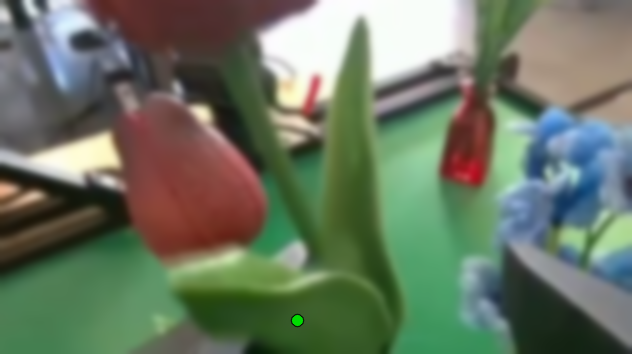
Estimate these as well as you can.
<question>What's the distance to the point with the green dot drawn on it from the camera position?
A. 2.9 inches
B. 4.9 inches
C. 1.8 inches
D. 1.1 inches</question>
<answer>A. 2.9 inches</answer>
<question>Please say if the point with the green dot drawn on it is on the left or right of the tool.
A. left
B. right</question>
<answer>A. left</answer>
